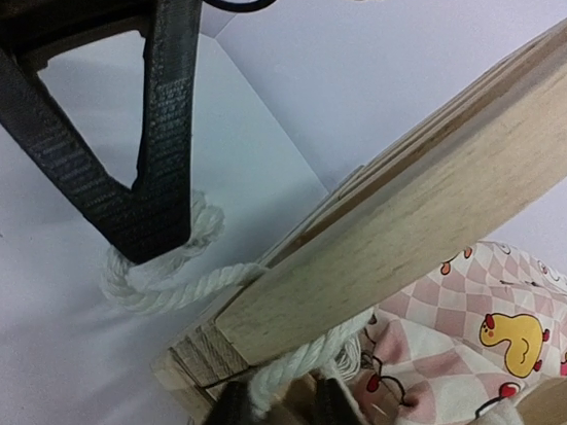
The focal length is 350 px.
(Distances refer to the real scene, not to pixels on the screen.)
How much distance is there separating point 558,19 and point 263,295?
2.136 ft

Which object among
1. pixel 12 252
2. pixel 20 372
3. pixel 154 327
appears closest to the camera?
pixel 20 372

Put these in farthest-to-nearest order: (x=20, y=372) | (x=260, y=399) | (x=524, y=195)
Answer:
(x=20, y=372)
(x=260, y=399)
(x=524, y=195)

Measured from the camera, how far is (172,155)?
6.9 centimetres

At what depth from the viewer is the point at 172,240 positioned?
7.5 centimetres

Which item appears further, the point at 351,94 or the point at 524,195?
the point at 351,94

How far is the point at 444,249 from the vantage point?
0.212 feet

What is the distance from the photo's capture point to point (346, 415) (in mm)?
68

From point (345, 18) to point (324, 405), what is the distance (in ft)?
2.055

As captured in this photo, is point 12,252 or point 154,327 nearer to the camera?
point 12,252

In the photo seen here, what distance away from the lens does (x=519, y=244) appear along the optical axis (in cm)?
48.6

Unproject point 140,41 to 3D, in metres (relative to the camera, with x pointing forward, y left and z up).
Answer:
(0.412, 0.192, 0.230)

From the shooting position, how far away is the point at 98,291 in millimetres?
190

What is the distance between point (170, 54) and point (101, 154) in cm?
23.0

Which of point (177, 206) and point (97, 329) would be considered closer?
point (177, 206)

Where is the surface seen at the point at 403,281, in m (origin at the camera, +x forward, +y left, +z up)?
(0.069, -0.025, -0.014)

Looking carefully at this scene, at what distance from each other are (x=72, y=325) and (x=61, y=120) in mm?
154

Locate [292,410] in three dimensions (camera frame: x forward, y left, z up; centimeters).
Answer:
(8.1, -0.2, -5.1)

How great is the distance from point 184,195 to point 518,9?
2.072ft

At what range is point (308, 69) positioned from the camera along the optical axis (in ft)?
1.967

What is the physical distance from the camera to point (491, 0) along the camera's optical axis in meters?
0.443

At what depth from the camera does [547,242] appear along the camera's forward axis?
1.522 ft

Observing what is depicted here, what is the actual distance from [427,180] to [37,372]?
187mm
